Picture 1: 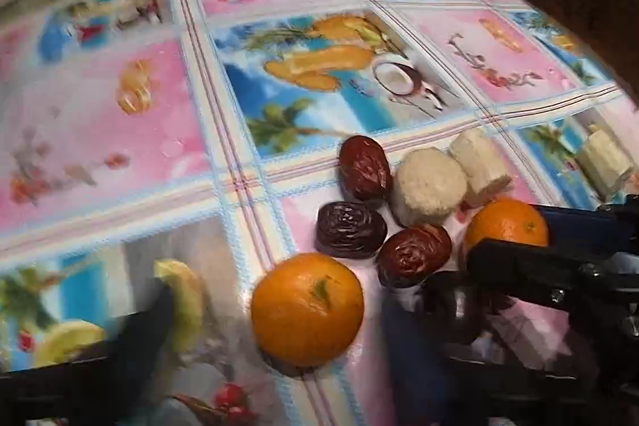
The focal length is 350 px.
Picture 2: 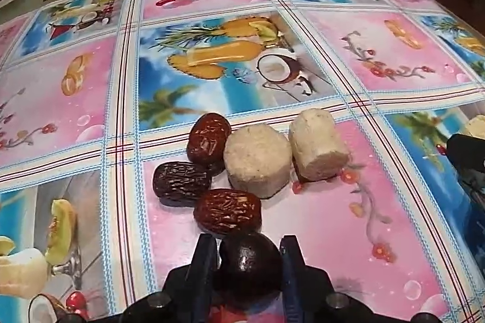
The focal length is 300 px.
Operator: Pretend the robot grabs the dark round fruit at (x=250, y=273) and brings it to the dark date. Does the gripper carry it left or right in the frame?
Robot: left
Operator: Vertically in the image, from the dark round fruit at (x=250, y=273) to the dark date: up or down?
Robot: up
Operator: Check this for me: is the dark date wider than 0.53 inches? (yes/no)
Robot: Yes.
